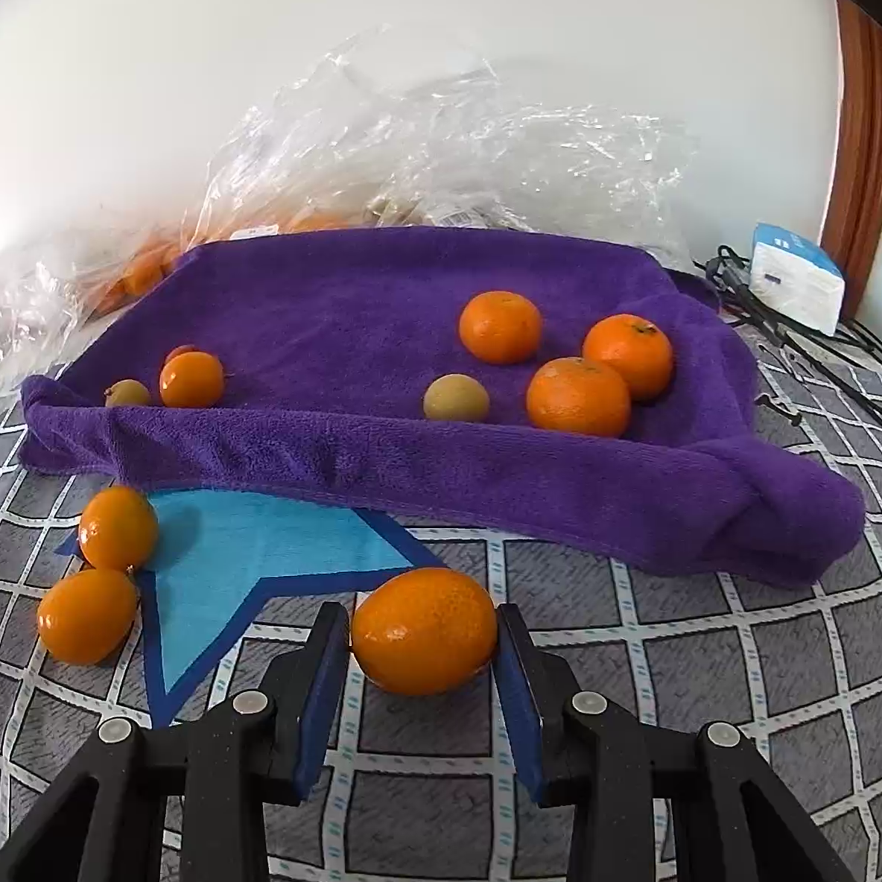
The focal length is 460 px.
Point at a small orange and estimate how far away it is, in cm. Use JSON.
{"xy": [424, 632], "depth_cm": 9.6}
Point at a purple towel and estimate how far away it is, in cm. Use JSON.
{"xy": [329, 329], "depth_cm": 24.7}
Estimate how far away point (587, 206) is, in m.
0.315
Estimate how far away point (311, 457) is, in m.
0.156
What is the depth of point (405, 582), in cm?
10.8
